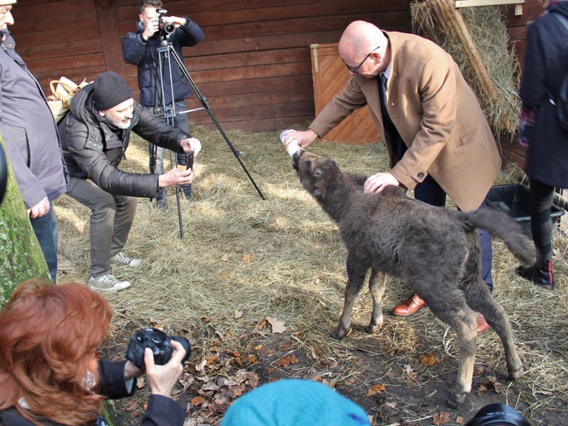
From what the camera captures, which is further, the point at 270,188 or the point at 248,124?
the point at 248,124

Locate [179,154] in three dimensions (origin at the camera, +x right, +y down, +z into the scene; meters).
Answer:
(-1.52, -0.84, 7.12)

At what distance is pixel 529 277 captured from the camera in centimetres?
470

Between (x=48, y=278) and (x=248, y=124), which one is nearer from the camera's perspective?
(x=48, y=278)

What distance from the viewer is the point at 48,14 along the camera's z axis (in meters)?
10.3

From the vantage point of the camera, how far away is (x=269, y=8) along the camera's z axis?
10113 millimetres

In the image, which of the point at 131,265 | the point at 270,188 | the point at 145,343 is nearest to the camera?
the point at 145,343

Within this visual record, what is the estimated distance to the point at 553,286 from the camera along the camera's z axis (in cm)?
459

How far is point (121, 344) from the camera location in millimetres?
4192

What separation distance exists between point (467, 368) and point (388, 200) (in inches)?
50.3

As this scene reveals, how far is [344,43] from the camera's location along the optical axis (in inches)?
143

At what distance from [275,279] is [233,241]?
1250mm

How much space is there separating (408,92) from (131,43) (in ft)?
13.7

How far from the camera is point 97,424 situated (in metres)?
2.01

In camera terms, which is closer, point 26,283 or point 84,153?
point 26,283

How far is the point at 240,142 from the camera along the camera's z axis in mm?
10020

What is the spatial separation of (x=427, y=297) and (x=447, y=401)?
2.39 feet

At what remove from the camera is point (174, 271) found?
5.44 m

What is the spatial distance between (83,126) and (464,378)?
3612mm

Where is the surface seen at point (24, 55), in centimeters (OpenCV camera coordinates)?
(-565, -342, 1057)

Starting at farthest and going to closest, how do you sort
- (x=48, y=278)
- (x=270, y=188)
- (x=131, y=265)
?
1. (x=270, y=188)
2. (x=131, y=265)
3. (x=48, y=278)

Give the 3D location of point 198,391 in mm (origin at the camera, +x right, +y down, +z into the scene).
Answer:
(-617, 1288, 3538)

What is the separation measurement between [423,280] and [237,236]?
332 centimetres
